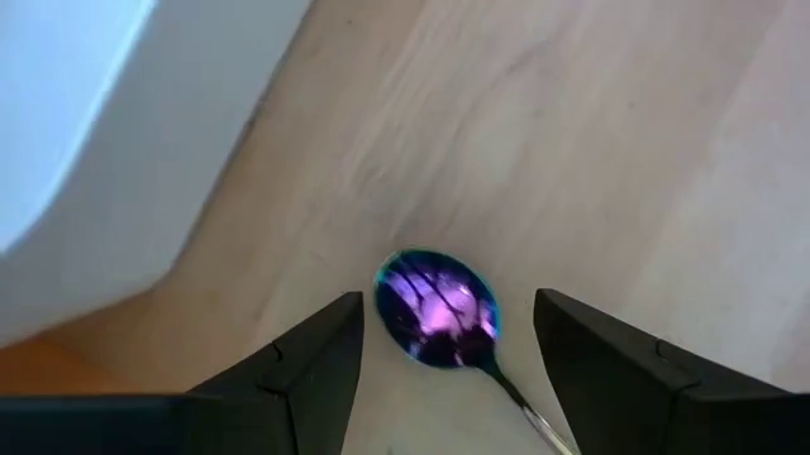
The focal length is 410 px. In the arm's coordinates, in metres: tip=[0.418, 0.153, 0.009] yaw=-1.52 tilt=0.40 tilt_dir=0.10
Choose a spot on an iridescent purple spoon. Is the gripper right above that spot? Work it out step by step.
Iridescent purple spoon: at (438, 310)
Where the gripper would land: (445, 302)
Gap right in the picture: about -0.002 m
Gap up in the picture: about -0.003 m
Picture right, in the arm's axes = (cos(yaw), sin(yaw)) = (cos(-1.52), sin(-1.52)) = (0.051, -0.999)
Picture up, in the arm's axes = (-sin(yaw), cos(yaw)) = (0.999, 0.051)
Move = gap right * picture right + gap up * picture up = -0.002 * (0.051, -0.999) + (-0.003) * (0.999, 0.051) = (-0.003, 0.002) m
Goal = tip + move = (0.418, 0.153) + (-0.003, 0.002) = (0.415, 0.155) m
Distance to move = sqrt((-0.003)^2 + 0.002^2) = 0.004 m
Lined up (within 0.02 m)? 0.004 < 0.02, so yes
